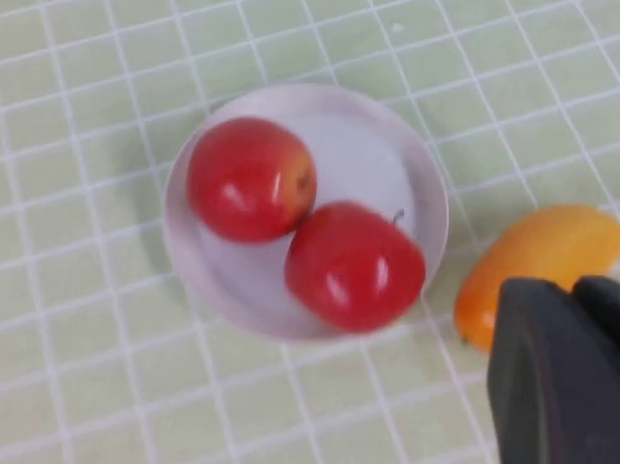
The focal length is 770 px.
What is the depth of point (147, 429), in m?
0.485
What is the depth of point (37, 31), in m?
0.614
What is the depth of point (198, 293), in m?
0.505
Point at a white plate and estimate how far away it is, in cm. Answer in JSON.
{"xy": [374, 162], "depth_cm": 54.2}
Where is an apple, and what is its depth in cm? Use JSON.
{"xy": [252, 174], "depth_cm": 46.5}
